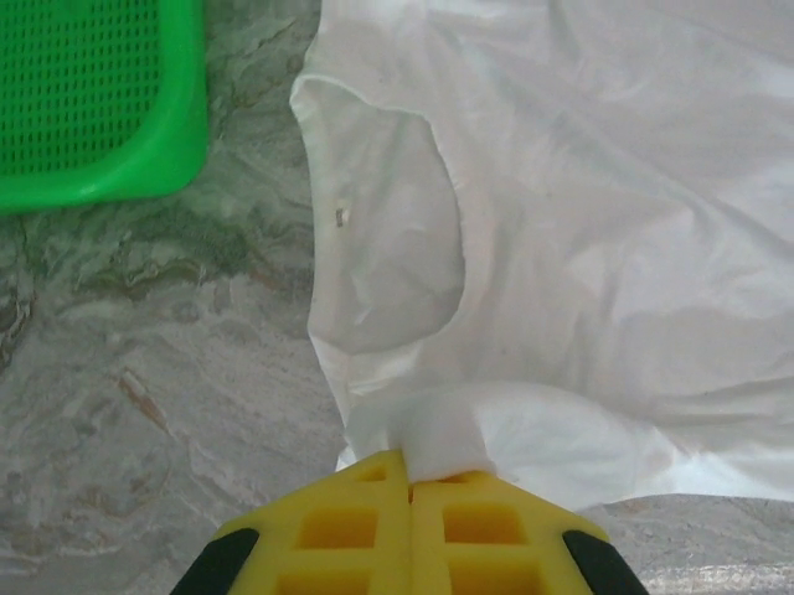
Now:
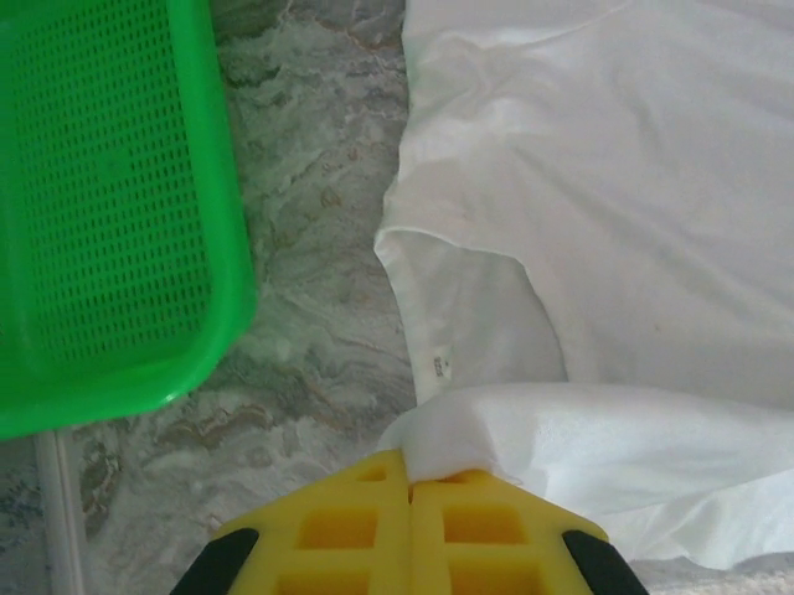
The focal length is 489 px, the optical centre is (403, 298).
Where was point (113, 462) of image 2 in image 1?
[24, 308]
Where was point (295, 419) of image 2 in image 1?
[230, 276]
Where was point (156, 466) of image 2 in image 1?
[73, 315]
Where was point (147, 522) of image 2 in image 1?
[53, 372]
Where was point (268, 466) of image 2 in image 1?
[195, 322]
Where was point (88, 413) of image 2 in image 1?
[4, 195]
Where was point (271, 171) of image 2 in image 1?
[239, 33]
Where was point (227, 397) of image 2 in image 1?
[161, 249]
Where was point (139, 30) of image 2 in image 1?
out of view
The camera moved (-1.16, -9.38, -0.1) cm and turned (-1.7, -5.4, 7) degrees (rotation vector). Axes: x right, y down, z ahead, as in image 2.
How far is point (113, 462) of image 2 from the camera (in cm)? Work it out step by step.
Match in image 1: (24, 308)
Lens distortion: small
With the camera's turn undone = (24, 308) rotated by (1.7, 5.4, -7) degrees = (96, 334)
Shift in y = 334 - 462 = -128 px
Pixels from centre = 334 - 298 = 36 px
Depth = (focal length * move down - pixels from centre * move ahead) / shift = (489 * (-9.38) - 36 * (-0.1)) / (-128) = (-4586.82 - (-3.6)) / (-128) = -4583.22 / (-128) = 35.8 cm
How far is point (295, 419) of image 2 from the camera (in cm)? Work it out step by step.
Match in image 1: (230, 276)
Lens distortion: small
With the camera's turn undone = (230, 276) rotated by (1.7, 5.4, -7) degrees = (278, 280)
Shift in y = 280 - 419 = -139 px
Pixels from centre = 280 - 298 = -18 px
Depth = (focal length * move down - pixels from centre * move ahead) / shift = (489 * (-9.38) - (-18) * (-0.1)) / (-139) = (-4586.82 - 1.8) / (-139) = -4588.62 / (-139) = 33.0 cm
